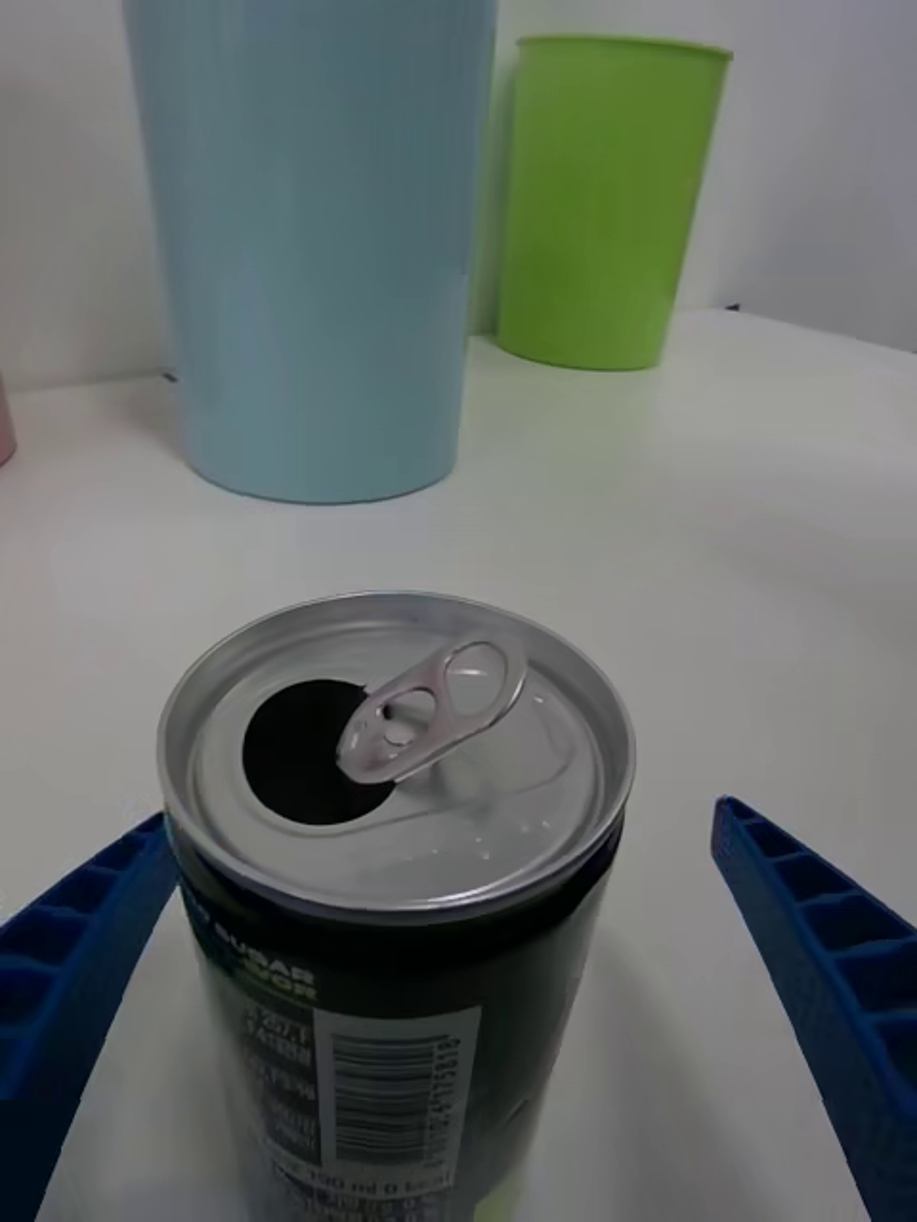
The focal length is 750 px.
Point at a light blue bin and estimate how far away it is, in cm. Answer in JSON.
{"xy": [314, 210], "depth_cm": 30.2}
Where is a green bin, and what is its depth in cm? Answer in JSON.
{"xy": [606, 172], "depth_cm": 55.1}
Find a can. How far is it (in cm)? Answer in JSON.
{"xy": [392, 875], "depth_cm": 7.0}
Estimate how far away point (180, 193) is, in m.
0.311
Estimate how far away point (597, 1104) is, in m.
0.146
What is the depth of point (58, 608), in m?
0.286
